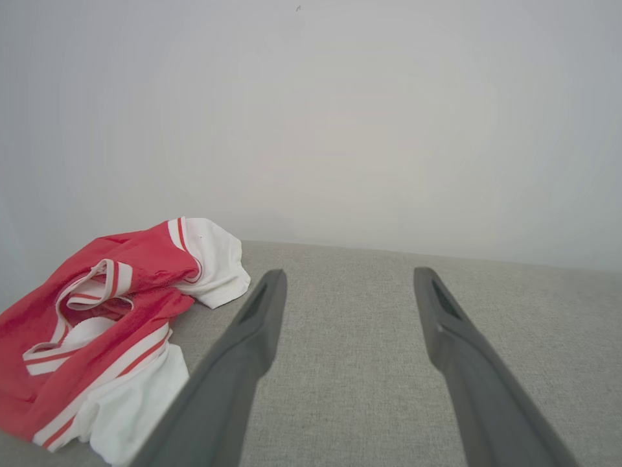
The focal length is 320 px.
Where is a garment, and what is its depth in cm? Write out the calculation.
Position in the image: (116, 311)
Opposite edges: (26, 439), (175, 218)
Apparent span = √((175 - 26)² + (439 - 218)²) = 267 px
Real span ≈ 21.9 cm
Distance from the camera = focal length · real span / apparent span = 320 · 21.9 / 267 = 26.2 cm
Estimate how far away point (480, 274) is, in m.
0.385
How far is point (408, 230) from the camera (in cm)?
63.5
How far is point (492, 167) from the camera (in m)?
0.593
